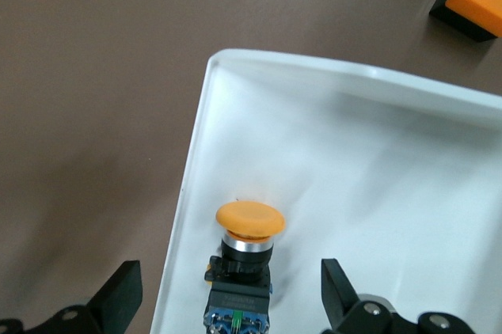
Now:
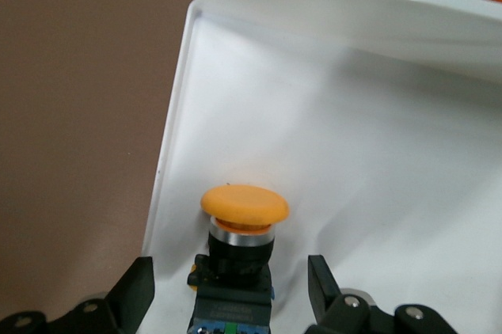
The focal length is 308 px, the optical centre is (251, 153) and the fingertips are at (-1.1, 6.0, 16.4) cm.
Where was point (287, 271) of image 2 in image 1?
[285, 270]
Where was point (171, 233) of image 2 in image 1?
[191, 238]
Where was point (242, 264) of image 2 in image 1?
[247, 265]
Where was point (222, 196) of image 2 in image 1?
[233, 212]
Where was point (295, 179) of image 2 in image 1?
[294, 195]
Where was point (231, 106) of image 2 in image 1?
[243, 136]
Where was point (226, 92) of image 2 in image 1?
[239, 126]
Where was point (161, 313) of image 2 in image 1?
[181, 302]
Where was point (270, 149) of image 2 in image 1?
[274, 171]
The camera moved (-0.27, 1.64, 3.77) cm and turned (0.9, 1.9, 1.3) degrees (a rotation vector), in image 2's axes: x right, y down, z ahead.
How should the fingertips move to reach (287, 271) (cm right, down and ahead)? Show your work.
Same point in image 1: (285, 270)
Lens distortion: small
Without the rotation = (285, 270) rotated by (-0.9, -1.9, -1.3) degrees = (278, 274)
Parallax in x = 278 - 287 = -9 px, too small to triangulate
Depth ≈ 17.2 cm
Right of the camera = (x - centre x) * depth / focal length = (287 - 251) * 17.2 / 308 = 2.0 cm
Down from the camera = (y - centre y) * depth / focal length = (271 - 153) * 17.2 / 308 = 6.6 cm
Offset = (right, down, depth) - fingertips = (2.0, 6.6, 17.2) - (-1.1, 6.0, 16.4) = (3.1, 0.6, 0.8) cm
Would the fingertips close on that exact spot? maybe
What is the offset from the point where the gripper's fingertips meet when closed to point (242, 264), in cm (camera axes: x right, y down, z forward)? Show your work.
Same point in image 1: (247, 265)
Lens distortion: small
Without the rotation = (247, 265) rotated by (-0.9, -1.9, -1.3) degrees = (239, 271)
Parallax in y = 271 - 264 = 7 px, too small to triangulate
Depth ≈ 13.7 cm
Right of the camera = (x - centre x) * depth / focal length = (242 - 251) * 13.7 / 308 = -0.4 cm
Down from the camera = (y - centre y) * depth / focal length = (264 - 153) * 13.7 / 308 = 4.9 cm
Offset = (right, down, depth) - fingertips = (-0.4, 4.9, 13.7) - (-1.1, 6.0, 16.4) = (0.7, -1.1, -2.7) cm
Would the fingertips close on that exact spot? maybe
